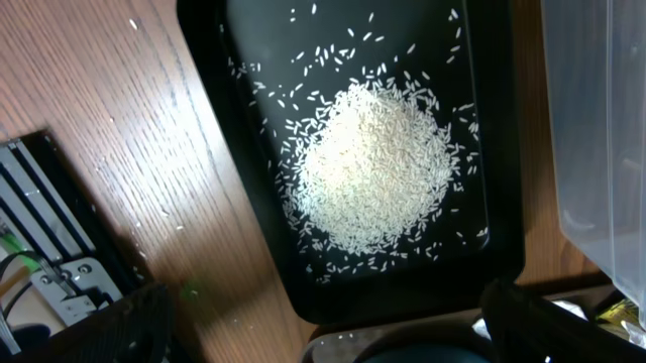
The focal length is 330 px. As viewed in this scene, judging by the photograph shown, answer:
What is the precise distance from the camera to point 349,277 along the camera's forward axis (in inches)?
12.06

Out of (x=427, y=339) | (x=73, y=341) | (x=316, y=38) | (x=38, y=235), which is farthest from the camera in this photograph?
(x=427, y=339)

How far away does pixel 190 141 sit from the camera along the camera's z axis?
26.2cm

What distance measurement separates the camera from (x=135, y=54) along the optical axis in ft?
0.775

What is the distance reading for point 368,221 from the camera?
281mm

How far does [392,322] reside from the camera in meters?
0.324

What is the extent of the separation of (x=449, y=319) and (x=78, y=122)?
0.370 m

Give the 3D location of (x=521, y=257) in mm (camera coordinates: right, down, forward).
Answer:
(150, 58, 249)

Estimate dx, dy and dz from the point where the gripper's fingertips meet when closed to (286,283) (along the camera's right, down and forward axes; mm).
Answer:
(-31, 49, 173)

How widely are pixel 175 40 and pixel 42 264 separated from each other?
0.226m

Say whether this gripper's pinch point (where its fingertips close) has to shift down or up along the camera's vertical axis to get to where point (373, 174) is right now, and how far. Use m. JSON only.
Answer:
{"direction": "up", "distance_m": 0.040}

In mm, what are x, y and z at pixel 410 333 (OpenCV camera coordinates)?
(86, 152, 328)

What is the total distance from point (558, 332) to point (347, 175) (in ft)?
0.671

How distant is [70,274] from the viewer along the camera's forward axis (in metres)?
0.281

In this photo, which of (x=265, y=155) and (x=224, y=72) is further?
(x=265, y=155)

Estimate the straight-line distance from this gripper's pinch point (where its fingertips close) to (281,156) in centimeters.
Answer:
17.8

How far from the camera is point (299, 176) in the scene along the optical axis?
0.268 m

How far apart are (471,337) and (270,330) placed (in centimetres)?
20.5

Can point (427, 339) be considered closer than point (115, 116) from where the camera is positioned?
No

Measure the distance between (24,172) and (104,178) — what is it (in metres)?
0.053

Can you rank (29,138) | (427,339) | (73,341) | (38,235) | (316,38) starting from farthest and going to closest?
(427,339), (38,235), (29,138), (316,38), (73,341)

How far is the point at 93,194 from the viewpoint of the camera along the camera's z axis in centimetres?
28.1

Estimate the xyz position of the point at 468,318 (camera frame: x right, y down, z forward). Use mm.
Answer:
(139, 132, 316)

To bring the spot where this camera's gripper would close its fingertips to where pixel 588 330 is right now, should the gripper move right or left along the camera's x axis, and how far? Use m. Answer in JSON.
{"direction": "right", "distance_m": 0.053}

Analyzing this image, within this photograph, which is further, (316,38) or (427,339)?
(427,339)

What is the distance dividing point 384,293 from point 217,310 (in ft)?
0.556

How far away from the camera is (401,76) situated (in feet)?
0.772
